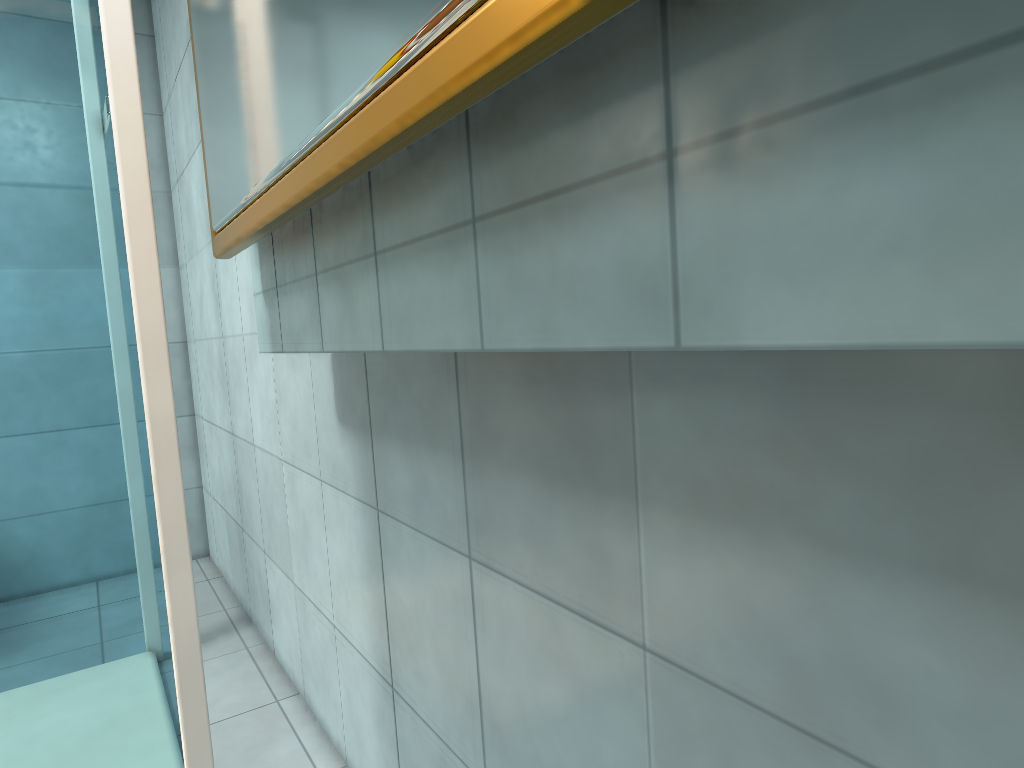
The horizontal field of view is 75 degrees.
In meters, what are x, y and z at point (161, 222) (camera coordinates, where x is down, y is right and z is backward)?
(-0.643, -1.396, -2.649)

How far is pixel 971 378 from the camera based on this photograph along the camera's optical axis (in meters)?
0.34

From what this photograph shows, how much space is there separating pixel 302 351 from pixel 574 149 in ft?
2.07

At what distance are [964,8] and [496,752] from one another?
2.751 ft

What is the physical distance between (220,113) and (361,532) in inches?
26.82

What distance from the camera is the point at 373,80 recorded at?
46.7 centimetres

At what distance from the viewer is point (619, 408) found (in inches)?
22.07

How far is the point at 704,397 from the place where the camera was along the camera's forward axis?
1.583 ft

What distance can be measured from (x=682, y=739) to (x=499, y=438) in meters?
0.33

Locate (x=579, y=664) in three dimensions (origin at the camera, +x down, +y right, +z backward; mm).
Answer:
(273, 66, -646)

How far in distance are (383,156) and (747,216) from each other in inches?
12.24

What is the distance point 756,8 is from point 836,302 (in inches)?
5.26

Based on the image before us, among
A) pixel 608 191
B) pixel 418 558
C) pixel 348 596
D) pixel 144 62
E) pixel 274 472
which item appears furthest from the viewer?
pixel 144 62

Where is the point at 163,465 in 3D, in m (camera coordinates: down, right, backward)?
(0.124, -0.531, -1.014)

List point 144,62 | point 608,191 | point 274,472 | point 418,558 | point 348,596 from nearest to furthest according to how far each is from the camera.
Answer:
1. point 608,191
2. point 418,558
3. point 348,596
4. point 274,472
5. point 144,62

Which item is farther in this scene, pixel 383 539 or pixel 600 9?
pixel 383 539

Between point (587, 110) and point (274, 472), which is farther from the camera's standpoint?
point (274, 472)

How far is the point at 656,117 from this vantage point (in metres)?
0.34

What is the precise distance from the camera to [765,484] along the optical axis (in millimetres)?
446

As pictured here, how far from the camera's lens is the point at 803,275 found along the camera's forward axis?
28.3cm

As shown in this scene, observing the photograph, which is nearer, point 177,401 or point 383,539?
point 383,539

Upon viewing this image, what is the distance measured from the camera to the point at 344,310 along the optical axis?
2.516 ft

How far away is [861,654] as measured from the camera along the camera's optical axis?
0.40 metres
